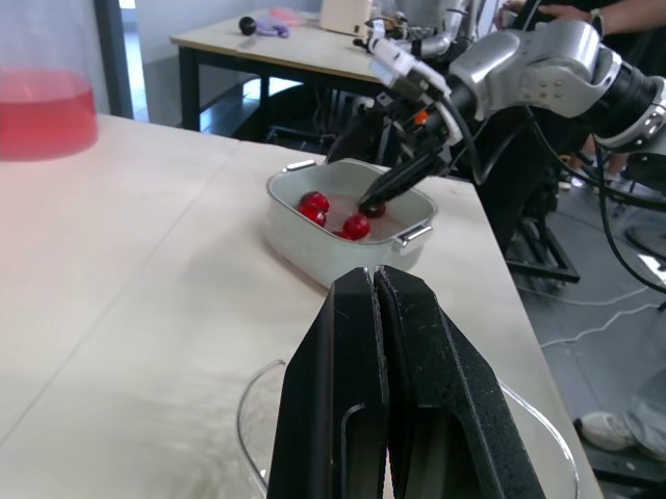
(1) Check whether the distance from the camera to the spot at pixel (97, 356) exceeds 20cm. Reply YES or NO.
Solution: YES
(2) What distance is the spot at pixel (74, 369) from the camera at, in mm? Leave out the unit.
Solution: 292
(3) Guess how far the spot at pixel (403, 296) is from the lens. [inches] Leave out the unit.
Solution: 3.0
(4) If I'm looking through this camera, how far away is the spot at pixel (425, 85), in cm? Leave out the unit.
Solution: 31.6
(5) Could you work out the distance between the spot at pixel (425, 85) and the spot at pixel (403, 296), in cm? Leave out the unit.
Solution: 28.1
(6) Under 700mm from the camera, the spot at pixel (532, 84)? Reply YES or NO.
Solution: YES
